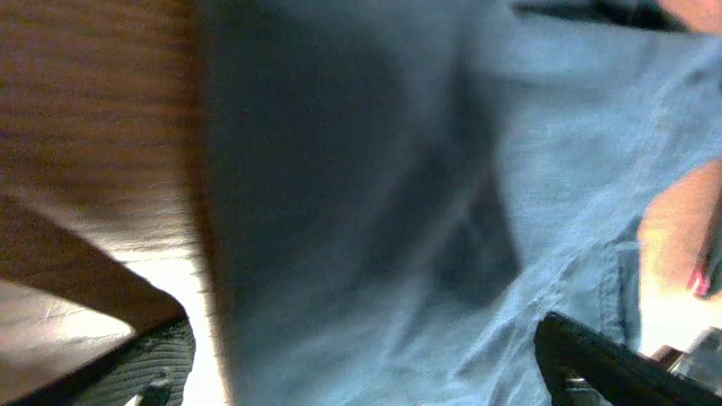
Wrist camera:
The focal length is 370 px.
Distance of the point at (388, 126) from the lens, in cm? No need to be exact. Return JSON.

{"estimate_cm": 12}

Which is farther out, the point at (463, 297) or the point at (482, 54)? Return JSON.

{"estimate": "point at (463, 297)"}

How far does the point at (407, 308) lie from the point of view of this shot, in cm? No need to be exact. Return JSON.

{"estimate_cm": 15}

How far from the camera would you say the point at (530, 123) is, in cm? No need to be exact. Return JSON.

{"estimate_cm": 16}

